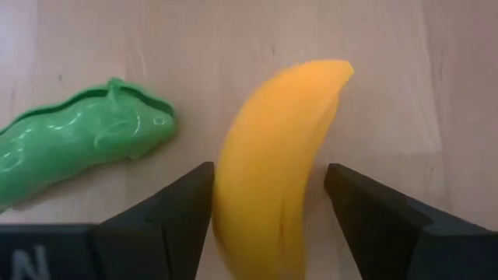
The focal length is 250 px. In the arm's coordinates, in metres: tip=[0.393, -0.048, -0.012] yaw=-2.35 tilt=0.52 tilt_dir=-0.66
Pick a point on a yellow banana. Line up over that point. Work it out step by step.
Yellow banana: at (271, 171)
Going straight down, the gripper lands at: (272, 180)
Error right in the picture ≈ -0.001 m
Error up in the picture ≈ 0.004 m
Picture right, in the arm's axes = (cos(yaw), sin(yaw)) = (cos(-2.35), sin(-2.35)) = (-0.703, -0.711)
Picture up, in the arm's axes = (-sin(yaw), cos(yaw)) = (0.711, -0.703)
Move = error right × picture right + error up × picture up = -0.001 × (-0.703, -0.711) + 0.004 × (0.711, -0.703) = (0.004, -0.002) m
New position = tip + move = (0.393, -0.048) + (0.004, -0.002) = (0.397, -0.050) m
Length of the move = √(0.004² + (-0.002)²) = 0.004 m
Already lined up (within 0.02 m)? 0.004 < 0.02, so yes
